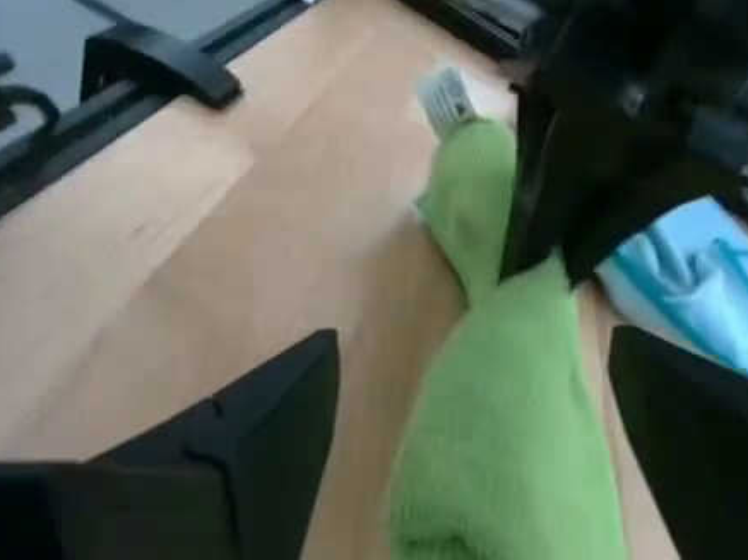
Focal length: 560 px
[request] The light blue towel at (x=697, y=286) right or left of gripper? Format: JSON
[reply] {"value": "right"}
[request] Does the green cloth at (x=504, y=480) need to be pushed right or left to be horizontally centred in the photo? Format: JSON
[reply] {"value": "left"}
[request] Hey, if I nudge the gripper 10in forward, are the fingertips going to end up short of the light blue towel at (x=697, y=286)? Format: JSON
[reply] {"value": false}
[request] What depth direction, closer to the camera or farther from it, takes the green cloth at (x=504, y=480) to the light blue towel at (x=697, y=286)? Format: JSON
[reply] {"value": "farther"}
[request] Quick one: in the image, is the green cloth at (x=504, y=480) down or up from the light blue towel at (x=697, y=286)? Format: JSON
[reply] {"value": "down"}
